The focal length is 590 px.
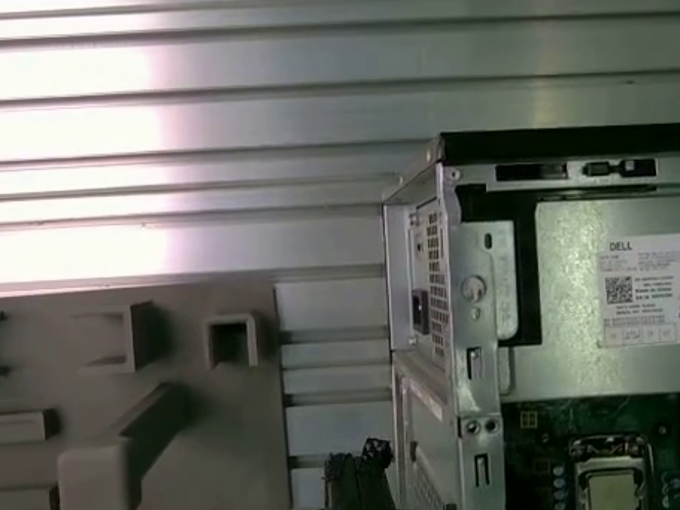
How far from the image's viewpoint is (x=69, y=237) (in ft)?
1.222

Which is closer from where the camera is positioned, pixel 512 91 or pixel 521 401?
pixel 521 401

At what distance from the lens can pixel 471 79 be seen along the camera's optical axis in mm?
388

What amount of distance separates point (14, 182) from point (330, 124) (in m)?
0.208

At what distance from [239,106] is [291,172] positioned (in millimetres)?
55

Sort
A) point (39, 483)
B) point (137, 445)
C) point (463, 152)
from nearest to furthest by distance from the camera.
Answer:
point (463, 152) → point (137, 445) → point (39, 483)

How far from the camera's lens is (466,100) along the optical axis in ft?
1.273

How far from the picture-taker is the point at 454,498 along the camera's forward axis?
0.222 m

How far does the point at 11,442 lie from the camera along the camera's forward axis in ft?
1.156

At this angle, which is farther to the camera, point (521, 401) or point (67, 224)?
point (67, 224)

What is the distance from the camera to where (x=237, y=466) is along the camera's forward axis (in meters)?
0.369

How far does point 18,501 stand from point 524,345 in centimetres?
31.6

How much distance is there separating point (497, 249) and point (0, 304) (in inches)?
12.27

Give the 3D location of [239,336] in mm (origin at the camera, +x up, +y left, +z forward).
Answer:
(-50, 62, 360)

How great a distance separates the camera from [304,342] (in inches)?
14.95

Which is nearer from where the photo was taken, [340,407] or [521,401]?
[521,401]

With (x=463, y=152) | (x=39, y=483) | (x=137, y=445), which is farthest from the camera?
(x=39, y=483)

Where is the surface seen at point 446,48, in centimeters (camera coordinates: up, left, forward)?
(13.6, -7.0, 38.8)

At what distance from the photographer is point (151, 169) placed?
376mm

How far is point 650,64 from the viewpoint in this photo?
39.6 centimetres

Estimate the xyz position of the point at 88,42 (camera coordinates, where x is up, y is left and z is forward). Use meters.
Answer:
(0.139, 0.164, 0.375)

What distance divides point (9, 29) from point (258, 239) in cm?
21.3

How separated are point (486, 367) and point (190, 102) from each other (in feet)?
0.863
